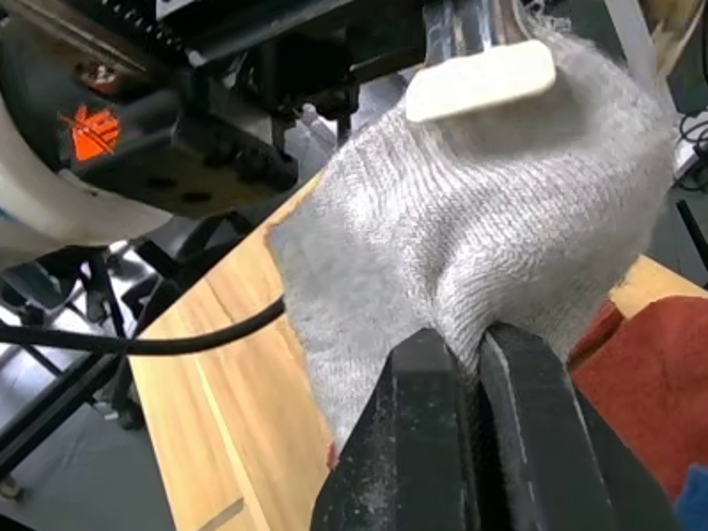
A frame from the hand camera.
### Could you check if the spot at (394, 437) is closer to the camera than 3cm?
No

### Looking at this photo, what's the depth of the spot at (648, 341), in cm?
About 32.4cm

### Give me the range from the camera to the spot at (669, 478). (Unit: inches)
About 11.1in

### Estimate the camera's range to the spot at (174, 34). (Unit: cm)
About 13.1cm

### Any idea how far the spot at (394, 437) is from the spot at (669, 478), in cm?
About 26.0cm

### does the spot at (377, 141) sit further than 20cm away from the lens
No

